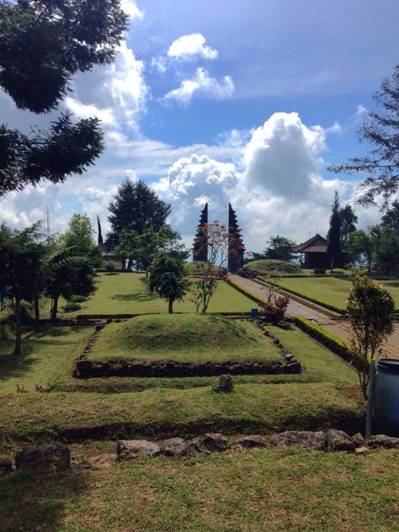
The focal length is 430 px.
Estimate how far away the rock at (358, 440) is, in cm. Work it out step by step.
Opposite edges: (356, 433), (362, 446)
Real size ≈ 25.3 cm
Size in pixels = √((362 − 356)² + (446 − 433)²) = 14 px
Distance = focal length × real size ÷ size in pixels = 430 × 25.3 ÷ 14 = 777.1 cm
